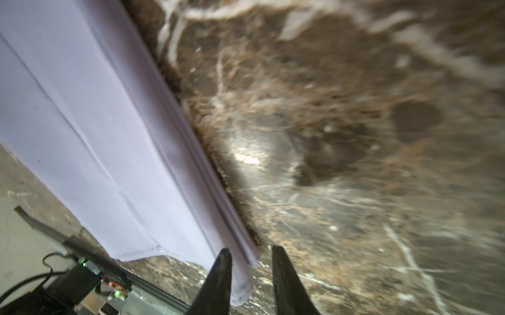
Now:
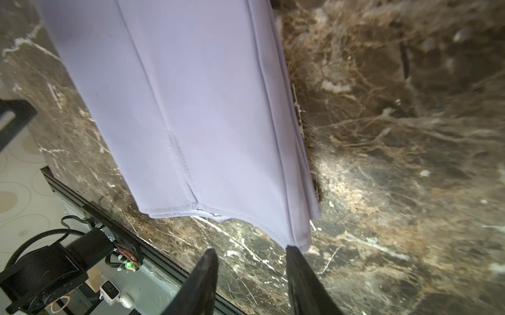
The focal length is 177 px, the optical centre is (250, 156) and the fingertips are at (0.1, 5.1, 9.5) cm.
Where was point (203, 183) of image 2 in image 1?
[158, 231]
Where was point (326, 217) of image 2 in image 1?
[269, 257]
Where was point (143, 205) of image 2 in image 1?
[111, 252]
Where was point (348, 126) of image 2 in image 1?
[265, 190]
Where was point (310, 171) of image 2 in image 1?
[244, 223]
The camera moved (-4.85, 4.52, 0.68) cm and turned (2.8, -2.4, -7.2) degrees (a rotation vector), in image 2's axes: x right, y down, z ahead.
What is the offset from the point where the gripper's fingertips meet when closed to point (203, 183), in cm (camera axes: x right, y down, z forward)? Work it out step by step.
In image 1: (158, 231)
Lens distortion: small
With the camera's turn undone = (158, 231) rotated by (-2.8, 2.4, 7.2) degrees = (156, 228)
Shift in x = 156 - 203 = -47 px
Pixels from centre = 156 - 250 = -94 px
Depth = (focal length * move right - pixels from centre * move ahead) / shift = (177 * (-4.85) - (-94) * 0.68) / (-47) = (-858.45 - (-63.92)) / (-47) = -794.53 / (-47) = 16.9 cm
Right of the camera: about -4.5 cm
Down from the camera: about 2.4 cm
From the fingertips = (right, down, depth) - fingertips = (-4.5, 2.4, 16.9) - (0.1, 5.1, 9.5) = (-4.6, -2.7, 7.4) cm
Is that point where the fingertips would close? no
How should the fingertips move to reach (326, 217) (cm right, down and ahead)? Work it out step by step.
In image 1: (269, 257)
Lens distortion: small
With the camera's turn undone = (269, 257) rotated by (-2.8, 2.4, 7.2) degrees = (263, 271)
Shift in x = 263 - 326 = -63 px
Pixels from centre = 263 - 250 = 13 px
Depth = (focal length * move right - pixels from centre * move ahead) / shift = (177 * (-4.85) - 13 * 0.68) / (-63) = (-858.45 - 8.84) / (-63) = -867.29 / (-63) = 13.8 cm
Right of the camera: about 5.9 cm
Down from the camera: about 4.4 cm
From the fingertips = (right, down, depth) - fingertips = (5.9, 4.4, 13.8) - (0.1, 5.1, 9.5) = (5.8, -0.7, 4.3) cm
Is that point where the fingertips would close? no
